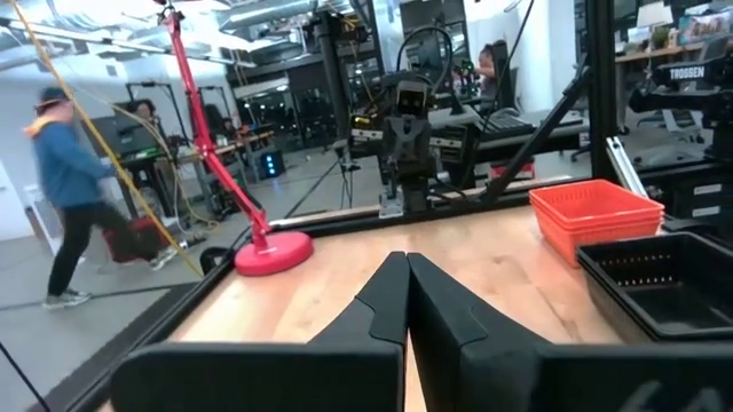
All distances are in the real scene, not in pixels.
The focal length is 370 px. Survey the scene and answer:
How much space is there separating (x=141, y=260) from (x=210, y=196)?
3.058 feet

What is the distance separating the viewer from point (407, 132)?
556 mm

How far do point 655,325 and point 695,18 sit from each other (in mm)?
3972

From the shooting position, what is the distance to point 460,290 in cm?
8.0

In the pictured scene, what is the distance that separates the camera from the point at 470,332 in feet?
0.203

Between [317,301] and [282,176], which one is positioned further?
[282,176]

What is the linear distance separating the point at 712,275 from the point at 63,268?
3.669m

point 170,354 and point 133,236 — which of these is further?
point 133,236

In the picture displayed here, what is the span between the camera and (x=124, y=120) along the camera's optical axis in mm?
3684

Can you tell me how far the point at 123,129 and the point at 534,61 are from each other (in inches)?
165.25

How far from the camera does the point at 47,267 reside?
142.79 inches

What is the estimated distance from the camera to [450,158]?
1.937ft

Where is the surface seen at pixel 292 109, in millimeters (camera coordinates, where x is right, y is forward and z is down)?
(-923, 4447, -1205)

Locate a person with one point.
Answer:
[69, 195]

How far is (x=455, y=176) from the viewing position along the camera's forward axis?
0.896 metres

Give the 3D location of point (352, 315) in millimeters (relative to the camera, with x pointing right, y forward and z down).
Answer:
(-3, 68, 19)

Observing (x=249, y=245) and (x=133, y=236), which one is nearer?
(x=249, y=245)

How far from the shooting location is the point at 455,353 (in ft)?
0.199
